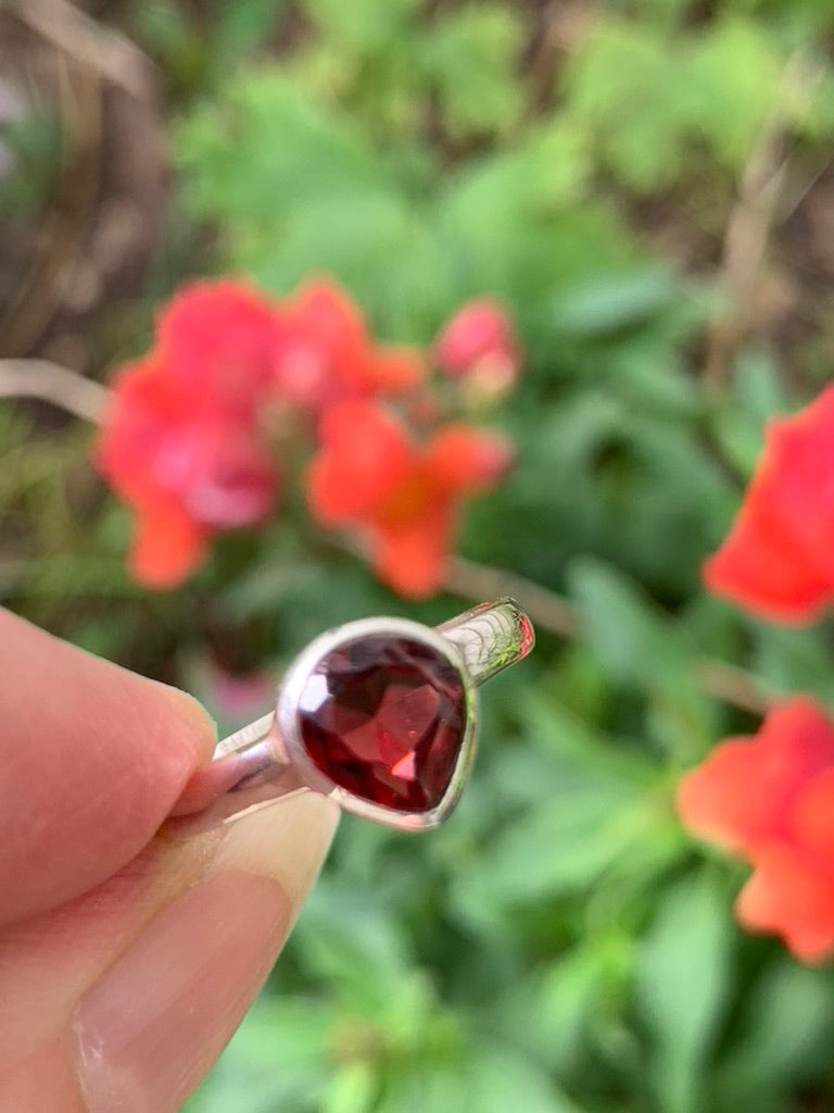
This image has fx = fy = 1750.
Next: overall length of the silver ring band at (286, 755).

0.018 m

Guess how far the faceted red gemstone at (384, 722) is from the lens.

0.077 m

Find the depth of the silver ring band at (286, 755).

0.078 m

